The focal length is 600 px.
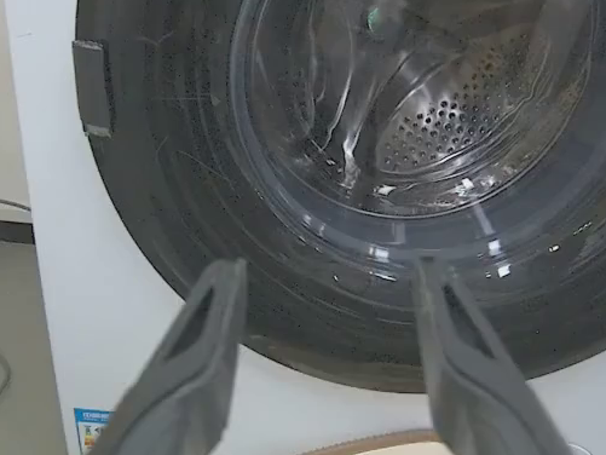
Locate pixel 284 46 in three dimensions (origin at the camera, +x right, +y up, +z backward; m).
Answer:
(-0.014, 0.138, -0.461)

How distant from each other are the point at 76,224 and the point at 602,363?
0.490 meters

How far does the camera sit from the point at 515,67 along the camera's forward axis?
1.518 feet

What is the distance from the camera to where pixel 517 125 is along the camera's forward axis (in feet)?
1.593

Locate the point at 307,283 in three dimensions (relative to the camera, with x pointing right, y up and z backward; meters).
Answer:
(0.004, -0.047, -0.489)

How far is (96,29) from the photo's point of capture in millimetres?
400

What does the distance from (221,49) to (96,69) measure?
8.9 cm

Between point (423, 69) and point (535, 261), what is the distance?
18.3cm

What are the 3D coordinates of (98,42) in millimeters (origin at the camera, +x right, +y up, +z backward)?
(-134, 121, -401)

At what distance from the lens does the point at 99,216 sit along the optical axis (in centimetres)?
49.3

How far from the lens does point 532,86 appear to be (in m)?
0.469

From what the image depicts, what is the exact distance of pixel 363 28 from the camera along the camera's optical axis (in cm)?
45.9

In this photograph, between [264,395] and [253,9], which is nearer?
[253,9]

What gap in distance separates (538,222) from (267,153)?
0.780 feet

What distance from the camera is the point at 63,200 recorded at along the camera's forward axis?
489 millimetres

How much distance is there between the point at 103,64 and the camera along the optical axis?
403mm

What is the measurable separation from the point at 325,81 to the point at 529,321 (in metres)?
0.259

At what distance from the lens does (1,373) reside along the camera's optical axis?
0.850 m

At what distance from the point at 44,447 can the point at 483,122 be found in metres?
0.641
